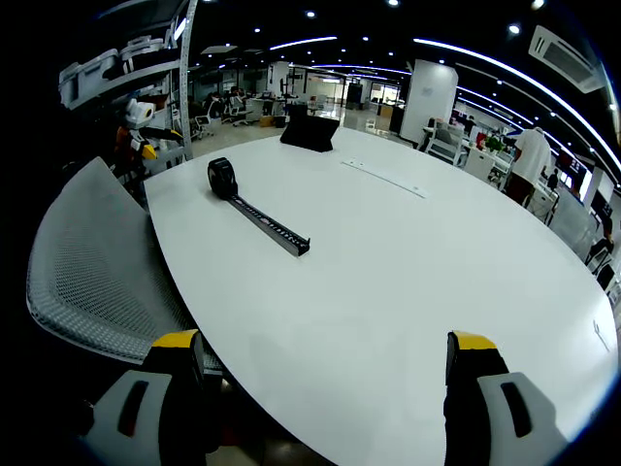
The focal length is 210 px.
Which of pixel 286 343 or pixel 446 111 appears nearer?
pixel 286 343

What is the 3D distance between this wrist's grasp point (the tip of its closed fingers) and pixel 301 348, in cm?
10.7

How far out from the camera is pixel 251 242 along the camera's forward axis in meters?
0.334

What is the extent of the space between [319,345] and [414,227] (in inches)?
12.30

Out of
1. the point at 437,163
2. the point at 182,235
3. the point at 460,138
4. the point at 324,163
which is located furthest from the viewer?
the point at 460,138

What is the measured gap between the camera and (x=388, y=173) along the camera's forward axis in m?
0.622

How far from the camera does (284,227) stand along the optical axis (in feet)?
1.143

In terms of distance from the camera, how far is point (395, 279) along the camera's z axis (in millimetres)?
296

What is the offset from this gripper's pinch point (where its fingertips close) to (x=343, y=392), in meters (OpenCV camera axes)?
(0.022, 0.100, 0.046)

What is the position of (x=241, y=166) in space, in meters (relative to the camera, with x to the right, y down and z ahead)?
(-0.241, -0.224, 0.584)

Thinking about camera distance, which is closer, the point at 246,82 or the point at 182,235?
the point at 182,235

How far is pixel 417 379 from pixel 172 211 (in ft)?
1.815

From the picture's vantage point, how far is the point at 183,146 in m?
0.955

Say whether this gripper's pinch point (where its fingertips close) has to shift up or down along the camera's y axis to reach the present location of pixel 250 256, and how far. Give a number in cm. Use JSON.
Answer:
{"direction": "up", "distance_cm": 3.3}

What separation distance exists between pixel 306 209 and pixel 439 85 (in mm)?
6000

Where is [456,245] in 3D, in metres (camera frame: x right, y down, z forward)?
(0.295, 0.015, 0.370)

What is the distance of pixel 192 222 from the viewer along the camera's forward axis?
363mm

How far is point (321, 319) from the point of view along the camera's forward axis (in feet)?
0.785

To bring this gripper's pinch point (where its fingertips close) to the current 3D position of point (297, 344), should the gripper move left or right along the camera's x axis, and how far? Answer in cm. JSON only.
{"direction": "left", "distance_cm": 2.8}

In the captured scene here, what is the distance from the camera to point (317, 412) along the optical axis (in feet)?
0.502

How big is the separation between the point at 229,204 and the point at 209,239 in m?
0.115

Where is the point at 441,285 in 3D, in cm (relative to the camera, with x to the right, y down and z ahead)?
(20.1, 7.8, 28.7)

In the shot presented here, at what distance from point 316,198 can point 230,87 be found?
21.955 feet

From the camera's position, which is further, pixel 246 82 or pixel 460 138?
pixel 246 82

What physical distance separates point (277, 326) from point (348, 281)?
0.119 meters

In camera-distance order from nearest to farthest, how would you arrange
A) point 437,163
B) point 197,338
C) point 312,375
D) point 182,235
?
point 197,338, point 312,375, point 182,235, point 437,163

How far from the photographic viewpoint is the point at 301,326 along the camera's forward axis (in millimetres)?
230
